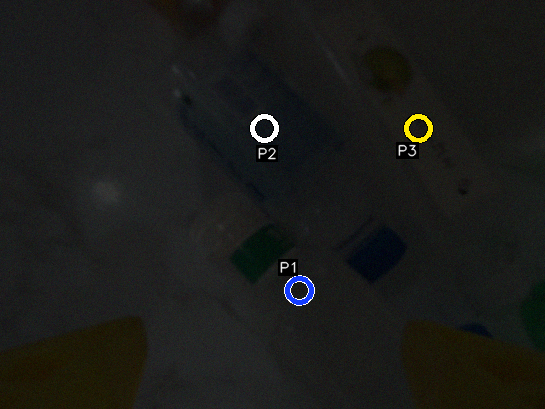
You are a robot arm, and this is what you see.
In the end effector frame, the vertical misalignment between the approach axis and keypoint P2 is 38 millimetres up.
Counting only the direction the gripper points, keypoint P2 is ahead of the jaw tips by 98 millimetres.
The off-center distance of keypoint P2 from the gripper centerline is 6 millimetres to the left.
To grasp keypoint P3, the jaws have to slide right.
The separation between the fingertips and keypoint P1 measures 67 millimetres.
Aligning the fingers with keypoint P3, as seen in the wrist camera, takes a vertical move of 38 millimetres up.
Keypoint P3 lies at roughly 166 millimetres from the camera.
